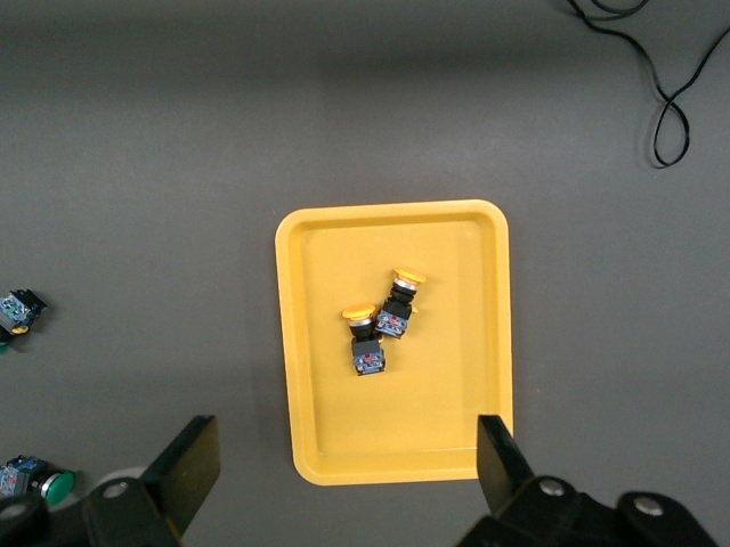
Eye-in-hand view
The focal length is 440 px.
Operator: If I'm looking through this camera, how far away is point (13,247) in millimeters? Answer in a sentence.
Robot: The image puts point (13,247) at a depth of 549 millimetres.
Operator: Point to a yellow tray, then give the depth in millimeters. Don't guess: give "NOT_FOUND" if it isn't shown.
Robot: (394,457), 558 millimetres
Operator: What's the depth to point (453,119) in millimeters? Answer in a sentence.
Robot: Point (453,119) sits 518 millimetres from the camera.
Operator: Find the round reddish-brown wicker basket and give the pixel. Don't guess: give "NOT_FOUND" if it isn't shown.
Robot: NOT_FOUND
